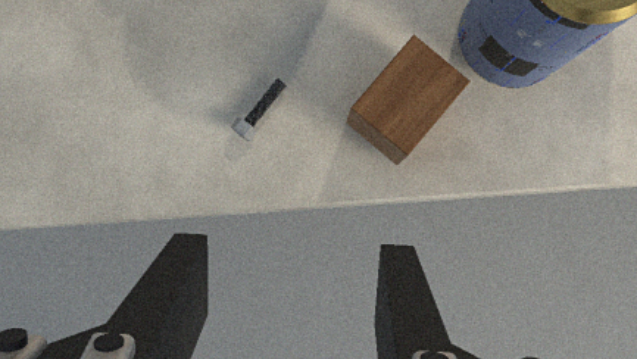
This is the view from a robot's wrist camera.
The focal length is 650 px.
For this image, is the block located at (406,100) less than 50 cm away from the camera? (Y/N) Y
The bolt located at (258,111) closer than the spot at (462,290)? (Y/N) Y
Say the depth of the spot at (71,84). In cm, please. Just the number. 39.1
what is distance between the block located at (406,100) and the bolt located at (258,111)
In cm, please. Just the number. 8.9
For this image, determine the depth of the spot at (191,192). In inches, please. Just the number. 15.2
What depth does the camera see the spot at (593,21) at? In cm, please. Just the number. 27.7
